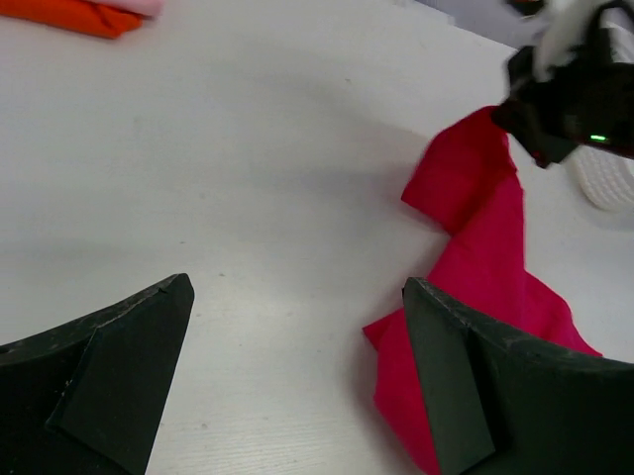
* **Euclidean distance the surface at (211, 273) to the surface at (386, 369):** 18.7 centimeters
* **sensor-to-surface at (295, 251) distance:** 40.8 centimeters
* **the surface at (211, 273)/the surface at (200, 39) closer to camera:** the surface at (211, 273)
